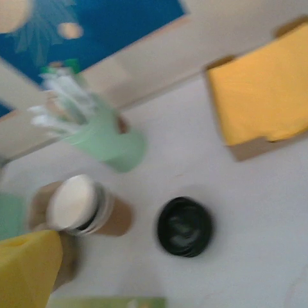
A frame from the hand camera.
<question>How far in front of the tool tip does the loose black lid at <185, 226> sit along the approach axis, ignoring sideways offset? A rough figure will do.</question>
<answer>23 cm</answer>
